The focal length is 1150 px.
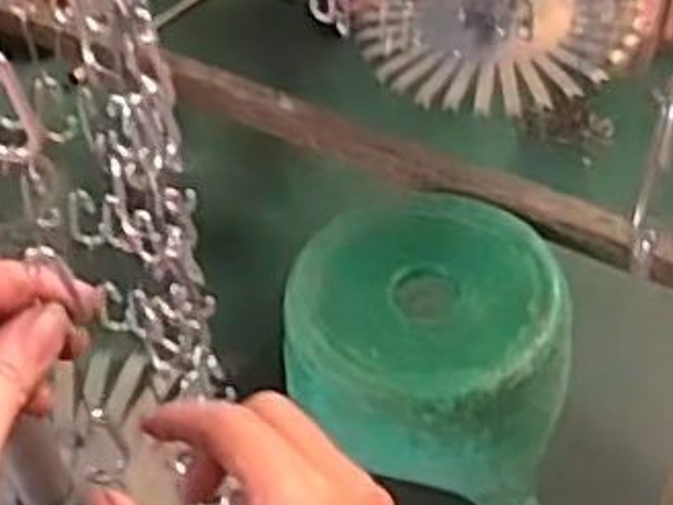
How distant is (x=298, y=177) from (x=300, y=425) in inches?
31.81

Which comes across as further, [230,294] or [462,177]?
[230,294]

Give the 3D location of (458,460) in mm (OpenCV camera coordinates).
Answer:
(89, 151, 853)

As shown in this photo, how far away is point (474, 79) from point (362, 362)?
219 mm

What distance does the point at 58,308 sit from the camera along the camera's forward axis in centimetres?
36.3

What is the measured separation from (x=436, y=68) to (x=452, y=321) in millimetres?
189

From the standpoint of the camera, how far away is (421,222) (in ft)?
3.044

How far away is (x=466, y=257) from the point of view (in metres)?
0.909

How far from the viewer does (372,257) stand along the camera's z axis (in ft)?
2.972

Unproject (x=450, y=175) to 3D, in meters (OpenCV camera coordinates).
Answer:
(0.097, -0.066, 0.985)

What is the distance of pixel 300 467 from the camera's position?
366 millimetres

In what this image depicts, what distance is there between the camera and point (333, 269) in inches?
35.25

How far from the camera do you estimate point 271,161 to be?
48.43 inches

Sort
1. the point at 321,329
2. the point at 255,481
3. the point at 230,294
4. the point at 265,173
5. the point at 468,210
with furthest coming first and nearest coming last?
the point at 265,173 > the point at 230,294 > the point at 468,210 > the point at 321,329 > the point at 255,481

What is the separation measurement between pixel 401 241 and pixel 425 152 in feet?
0.361

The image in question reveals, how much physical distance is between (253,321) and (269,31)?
0.489 m

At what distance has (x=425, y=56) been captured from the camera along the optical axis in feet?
2.705

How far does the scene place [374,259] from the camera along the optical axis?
90.5cm

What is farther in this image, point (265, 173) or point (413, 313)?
point (265, 173)

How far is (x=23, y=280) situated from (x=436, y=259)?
579 mm

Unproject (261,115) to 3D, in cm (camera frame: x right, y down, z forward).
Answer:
(-6.7, -12.3, 103.0)

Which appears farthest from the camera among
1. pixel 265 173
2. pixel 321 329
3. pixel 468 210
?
pixel 265 173

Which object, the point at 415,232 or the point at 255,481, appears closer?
the point at 255,481
